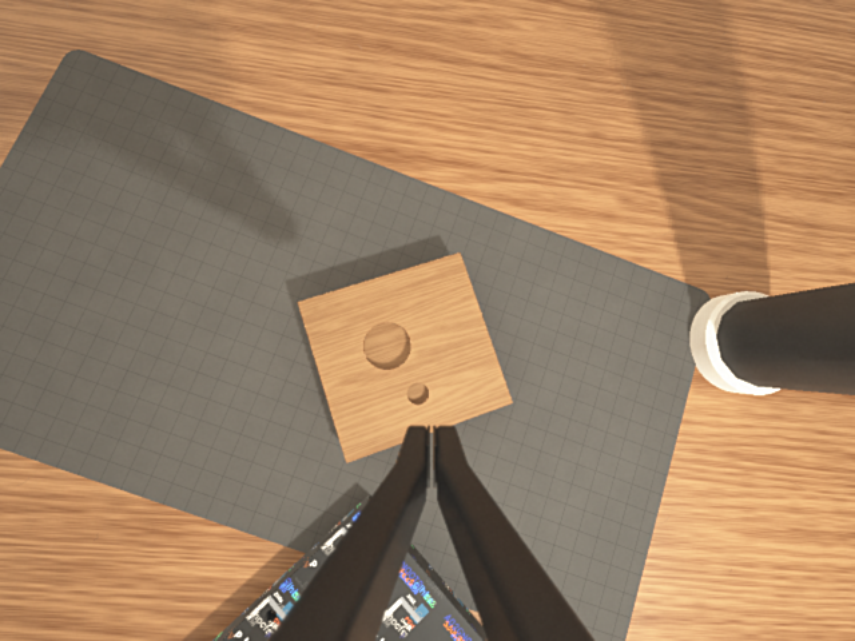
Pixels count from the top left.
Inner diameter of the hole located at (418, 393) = 1.7 centimetres
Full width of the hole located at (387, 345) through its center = 3.6 centimetres
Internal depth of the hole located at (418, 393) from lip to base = 0.7 centimetres
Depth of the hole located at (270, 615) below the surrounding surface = 0.8 centimetres
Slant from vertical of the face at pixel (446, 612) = 89 degrees
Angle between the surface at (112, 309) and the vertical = 90 degrees
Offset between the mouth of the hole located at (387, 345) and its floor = 0.8 centimetres
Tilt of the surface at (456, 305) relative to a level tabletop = 0 degrees
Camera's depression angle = 82 degrees
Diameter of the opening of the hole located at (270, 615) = 0.8 centimetres
